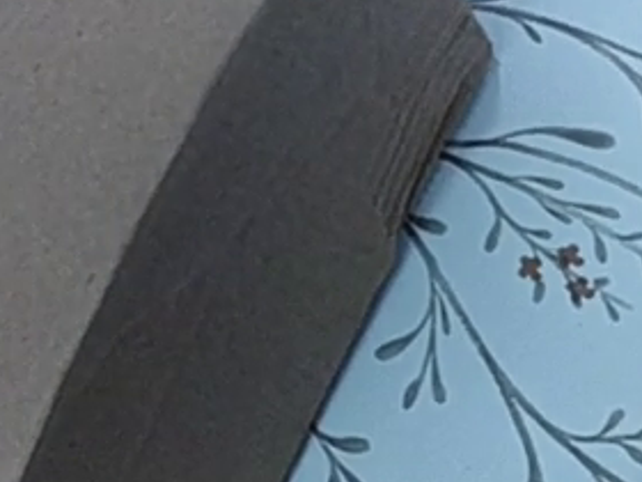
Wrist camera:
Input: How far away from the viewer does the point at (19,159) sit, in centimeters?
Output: 9.5 centimeters
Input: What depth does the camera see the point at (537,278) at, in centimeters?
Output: 11.6 centimeters
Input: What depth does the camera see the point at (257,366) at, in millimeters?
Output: 108 millimeters
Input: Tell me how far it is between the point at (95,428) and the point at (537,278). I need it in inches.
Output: 2.7 inches
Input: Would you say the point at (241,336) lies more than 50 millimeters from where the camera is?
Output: Yes
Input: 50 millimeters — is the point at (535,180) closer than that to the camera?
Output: No
